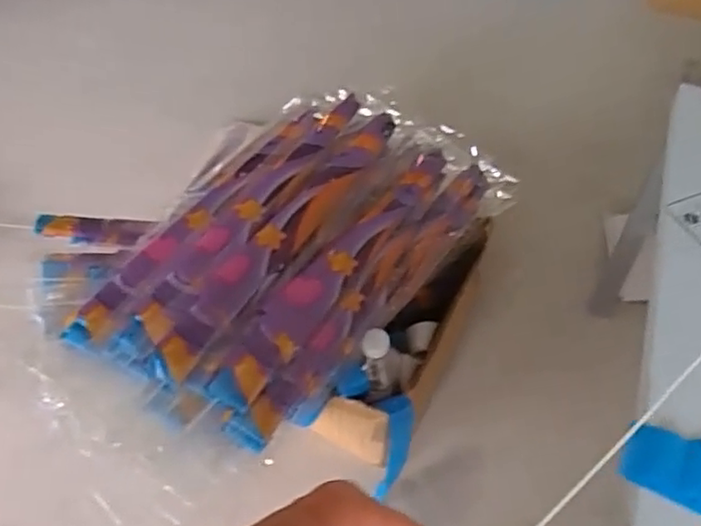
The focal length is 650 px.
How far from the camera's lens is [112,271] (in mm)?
778

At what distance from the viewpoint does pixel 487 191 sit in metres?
1.02

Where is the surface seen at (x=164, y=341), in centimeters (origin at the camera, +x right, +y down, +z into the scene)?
(-19.2, 7.9, 68.2)

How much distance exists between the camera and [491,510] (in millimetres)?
857

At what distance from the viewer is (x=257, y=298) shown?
73.4 centimetres

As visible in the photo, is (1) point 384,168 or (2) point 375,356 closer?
(2) point 375,356

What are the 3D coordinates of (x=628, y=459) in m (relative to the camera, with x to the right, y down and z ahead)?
(0.190, 0.133, 0.453)

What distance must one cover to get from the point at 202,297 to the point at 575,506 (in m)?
0.52

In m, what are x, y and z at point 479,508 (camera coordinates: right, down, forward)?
(0.167, 0.315, 0.866)

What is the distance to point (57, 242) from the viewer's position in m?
0.82

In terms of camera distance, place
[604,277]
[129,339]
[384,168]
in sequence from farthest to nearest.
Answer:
[604,277] → [384,168] → [129,339]

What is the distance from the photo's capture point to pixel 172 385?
665 mm

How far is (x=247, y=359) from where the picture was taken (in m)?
0.68

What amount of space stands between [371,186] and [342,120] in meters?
0.11

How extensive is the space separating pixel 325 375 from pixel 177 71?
4.280ft

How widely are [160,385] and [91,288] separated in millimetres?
184

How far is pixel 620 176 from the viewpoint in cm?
121.6

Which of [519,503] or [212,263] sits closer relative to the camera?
[212,263]

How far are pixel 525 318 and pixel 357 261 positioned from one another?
0.48 metres

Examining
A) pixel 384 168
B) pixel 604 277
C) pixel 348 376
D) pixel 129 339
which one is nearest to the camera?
pixel 129 339

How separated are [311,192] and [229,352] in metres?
0.23

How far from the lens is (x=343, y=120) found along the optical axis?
0.92m

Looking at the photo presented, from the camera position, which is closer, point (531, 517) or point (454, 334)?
point (531, 517)
